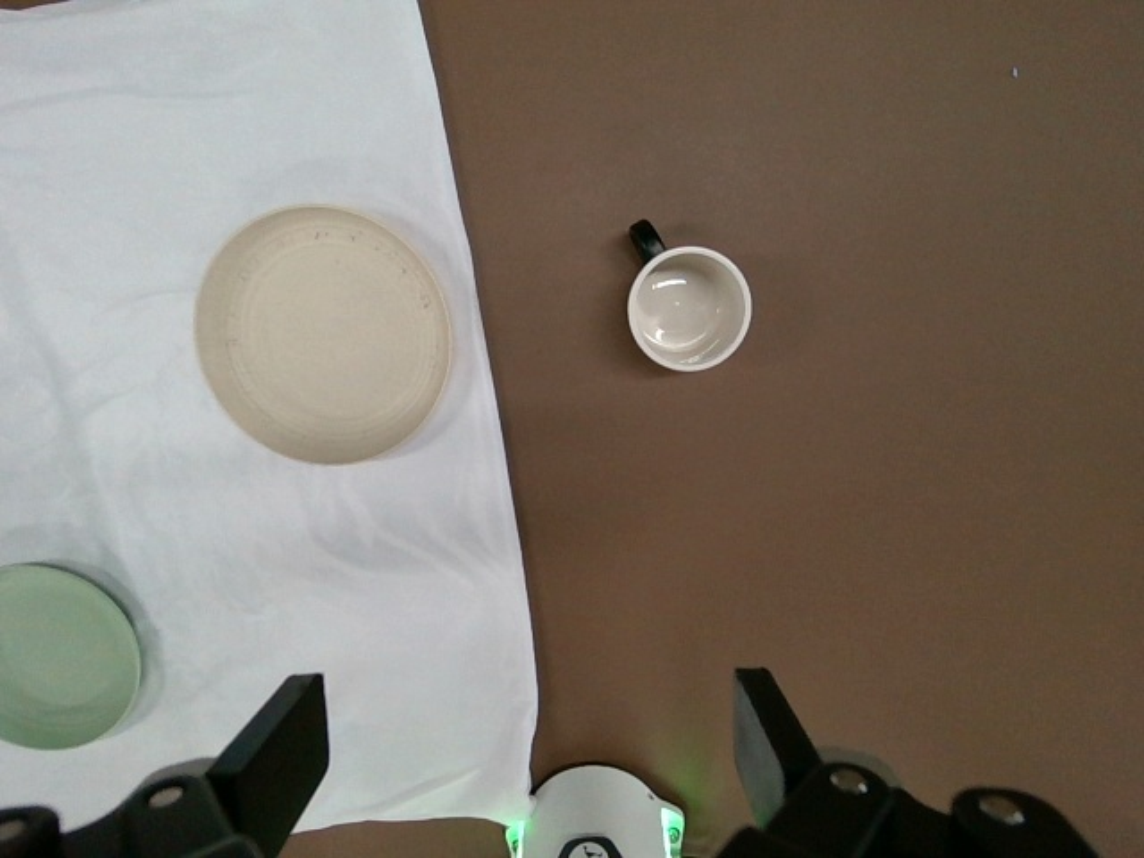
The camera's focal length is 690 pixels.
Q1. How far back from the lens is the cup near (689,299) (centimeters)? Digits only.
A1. 60.9

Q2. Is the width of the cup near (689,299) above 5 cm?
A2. yes

